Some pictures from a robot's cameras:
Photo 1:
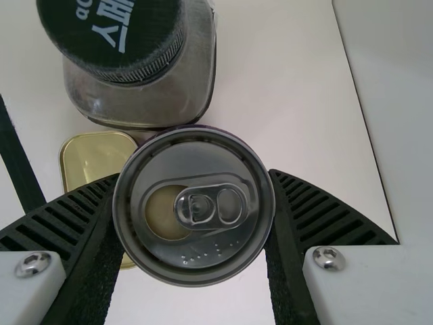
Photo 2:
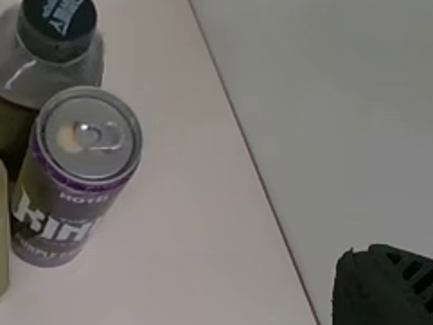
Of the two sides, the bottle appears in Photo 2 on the left.
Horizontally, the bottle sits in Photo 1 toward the left.
